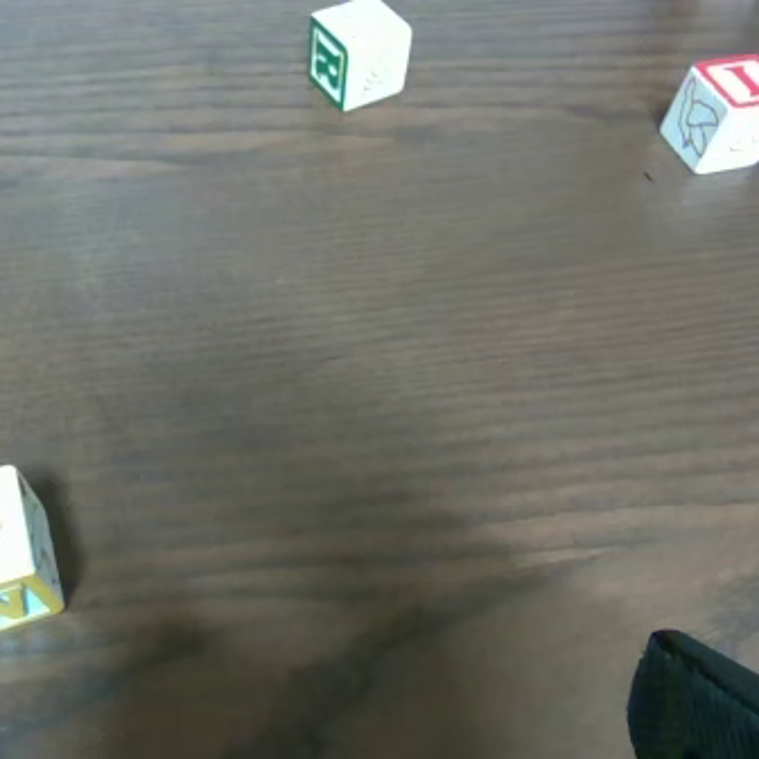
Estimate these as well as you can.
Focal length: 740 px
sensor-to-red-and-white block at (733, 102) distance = 266 mm.
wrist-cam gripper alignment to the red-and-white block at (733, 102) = Right 162 mm, up 56 mm.
